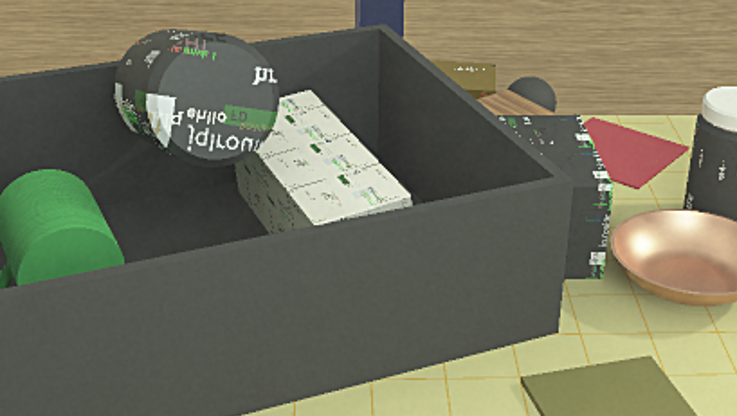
Any idea how far the mug at (51, 229) is from the jar at (197, 96) in millimetres?

Around 126 mm, point to point.

Find the distance between the jar at (197, 96) and the camera. In millimetres, please.

About 838 mm.

What's the straight distance from the tile at (617, 415) over to the spot at (125, 179) in millimetres?

approx 443 mm

I'd like the distance from the camera to the tile at (617, 415). In millimetres, please.

I'd say 787 mm.

Please determine whether the mug at (51, 229) is closer to the camera than the spot at (134, 224).

Yes.

How much distance lies between the spot at (186, 108) and the spot at (373, 17), point to point in millimetres?

Estimated: 1552 mm.

Work out how far the spot at (105, 182) is from the spot at (377, 371). In millimetres, please.

Looks like 310 mm.

Give an estimate of the distance between the spot at (134, 224) and the spot at (121, 110). In millimetres, please.

They're about 103 mm apart.

